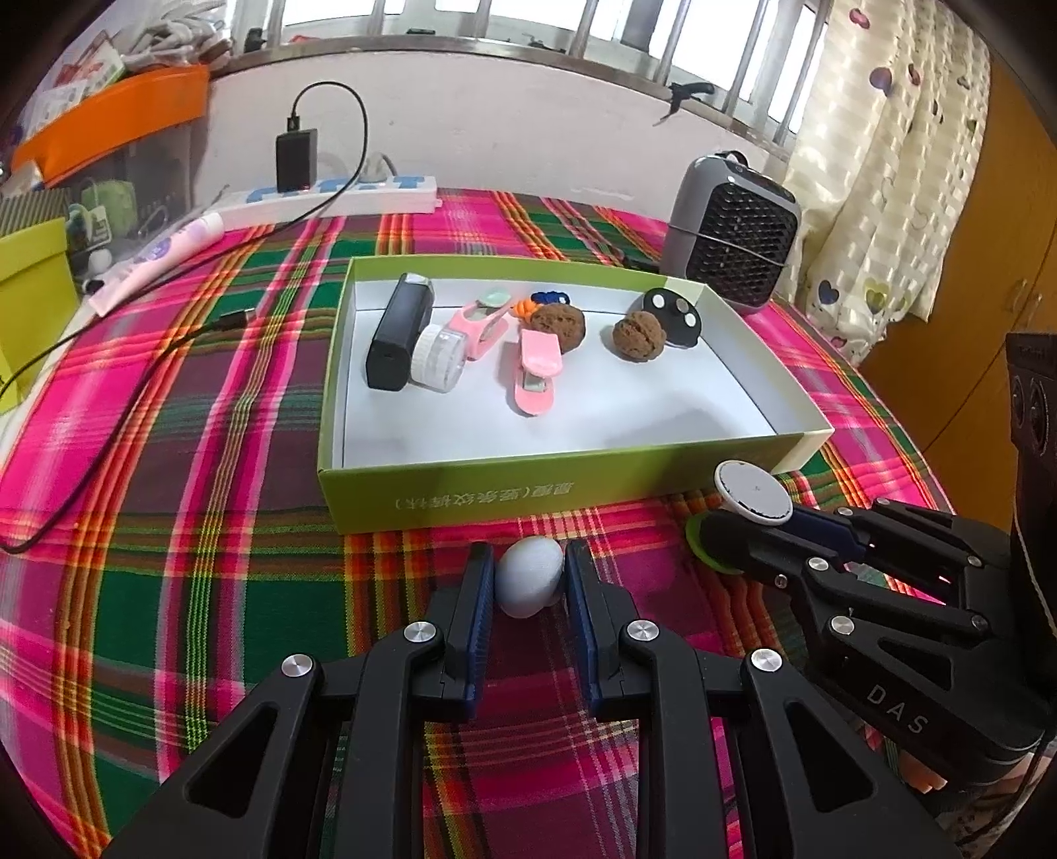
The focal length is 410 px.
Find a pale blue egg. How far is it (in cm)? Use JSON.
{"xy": [528, 575], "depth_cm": 10.6}
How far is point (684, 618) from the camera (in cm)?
13.3
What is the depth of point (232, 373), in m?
0.165
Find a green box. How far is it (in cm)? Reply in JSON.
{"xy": [462, 493], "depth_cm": 12.4}
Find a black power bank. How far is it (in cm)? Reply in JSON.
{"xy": [398, 337], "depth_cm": 15.8}
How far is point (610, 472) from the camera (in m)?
0.137
